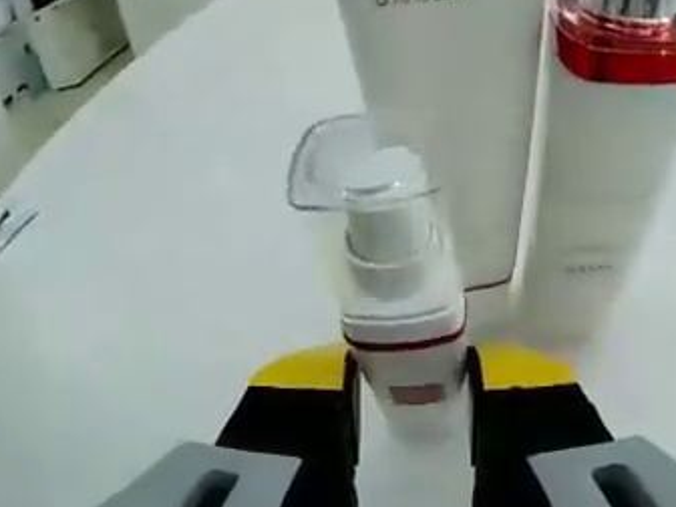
I'd like to know which is nearer the camera: the red collar near [626, 49] or the spot at pixel [258, 216].
A: the spot at pixel [258, 216] B: the red collar near [626, 49]
B
If you measured from the camera, would the spot at pixel [63, 85] or the small pump bottle near [405, 280] be closer?
A: the small pump bottle near [405, 280] B: the spot at pixel [63, 85]
A
Less than 4000 millimetres from the camera: is that where the spot at pixel [109, 67] is?
A: No B: Yes
B
Figure out whether the spot at pixel [135, 332] or the spot at pixel [55, 204] is nearer the camera.
A: the spot at pixel [55, 204] B: the spot at pixel [135, 332]
B
I'd like the distance from the camera to the spot at pixel [125, 57].
A: 1397 millimetres B: 2977 millimetres
B
How far does the camera sit from the spot at pixel [222, 67]?
A: 1037 millimetres B: 425 millimetres C: 664 millimetres
B
